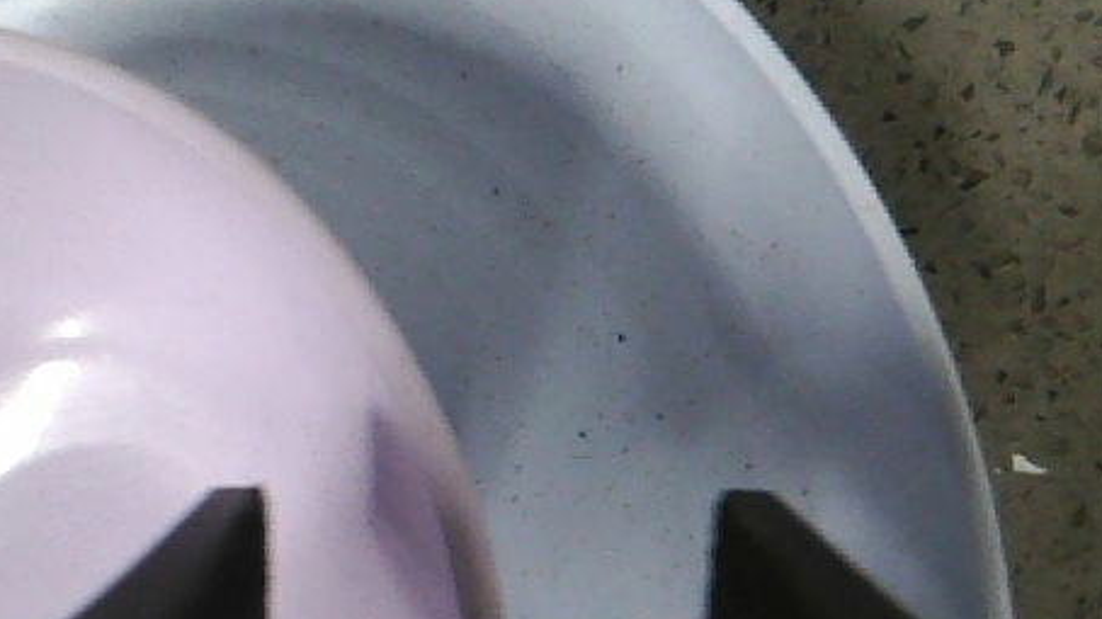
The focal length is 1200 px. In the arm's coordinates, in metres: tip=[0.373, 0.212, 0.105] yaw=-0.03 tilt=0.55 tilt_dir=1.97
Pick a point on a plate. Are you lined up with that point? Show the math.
Plate: pixel (632, 253)
Going straight down, the gripper lands at: (497, 577)
Gap right in the image ≈ 0.010 m
Gap up in the image ≈ 0.035 m
Image right, in the arm's axes = (cos(yaw), sin(yaw)) = (cos(-0.03), sin(-0.03)) = (1.000, -0.030)
Image up, in the arm's axes = (-sin(yaw), cos(yaw)) = (0.030, 1.000)
Move = gap right × image right + gap up × image up = 0.010 × (1.000, -0.030) + 0.035 × (0.030, 1.000) = (0.011, 0.035) m
Goal = tip + move = (0.373, 0.212) + (0.011, 0.035) = (0.384, 0.247) m
Length of the move = √(0.011² + 0.035²) = 0.037 m
Lined up (within 0.02 m)? 0.037 ≥ 0.02, so no
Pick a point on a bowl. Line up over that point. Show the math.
Bowl: pixel (27, 314)
Going straight down, the gripper lands at: (497, 577)
Gap right in the image ≈ -0.066 m
Gap up in the image ≈ 0.028 m
Image right, in the arm's axes = (cos(yaw), sin(yaw)) = (cos(-0.03), sin(-0.03)) = (1.000, -0.030)
Image up, in the arm's axes = (-sin(yaw), cos(yaw)) = (0.030, 1.000)
Move = gap right × image right + gap up × image up = -0.066 × (1.000, -0.030) + 0.028 × (0.030, 1.000) = (-0.065, 0.030) m
Goal = tip + move = (0.373, 0.212) + (-0.065, 0.030) = (0.308, 0.242) m
Length of the move = √((-0.065)² + 0.030²) = 0.072 m
Lined up before moving (within 0.02 m)? 0.072 ≥ 0.02, so no
